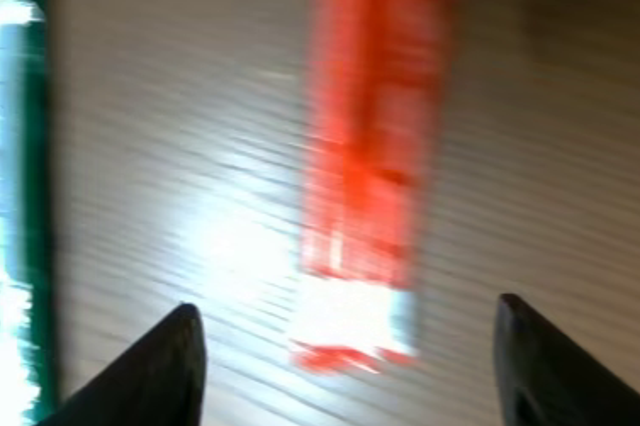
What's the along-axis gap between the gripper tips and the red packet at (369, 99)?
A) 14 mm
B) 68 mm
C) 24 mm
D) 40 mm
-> B) 68 mm
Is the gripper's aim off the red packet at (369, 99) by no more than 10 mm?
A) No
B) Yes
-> A) No
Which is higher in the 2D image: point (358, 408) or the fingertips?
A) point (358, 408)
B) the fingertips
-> B) the fingertips
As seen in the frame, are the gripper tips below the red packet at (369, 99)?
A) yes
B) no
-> A) yes
